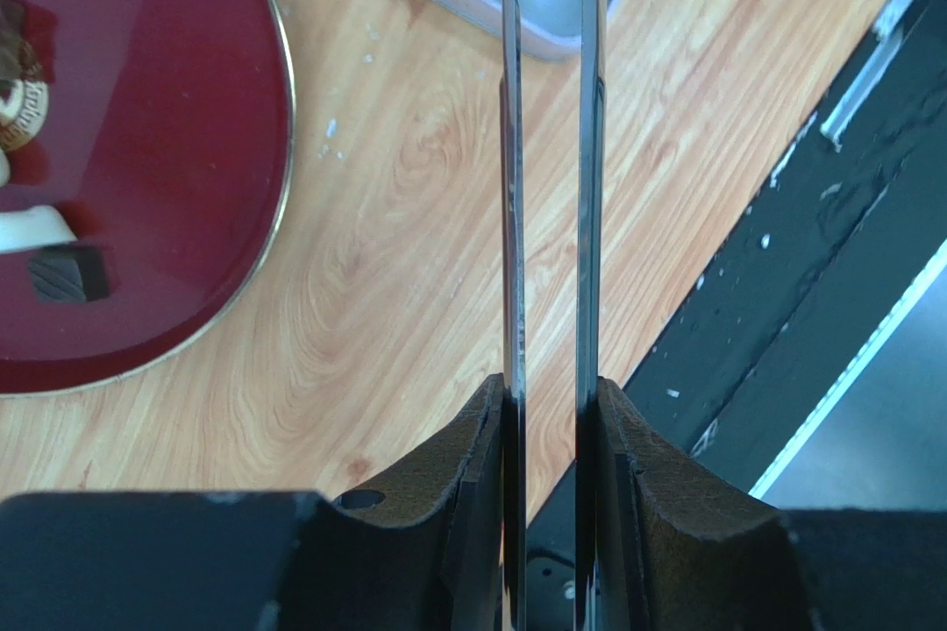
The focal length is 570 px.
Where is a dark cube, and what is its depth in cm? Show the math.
Location: (66, 265)
Endpoints: (64, 246), (71, 302)
Apparent span = √((71 - 64)² + (302 - 246)²) = 56 px
Actual span ≈ 2.8 cm
Distance from the camera = focal length × actual span / apparent span = 570 × 2.8 / 56 = 28.5 cm
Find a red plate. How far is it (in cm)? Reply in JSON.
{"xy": [139, 128], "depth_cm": 27.1}
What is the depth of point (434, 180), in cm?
29.8
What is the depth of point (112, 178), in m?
0.28
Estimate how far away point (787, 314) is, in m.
0.34
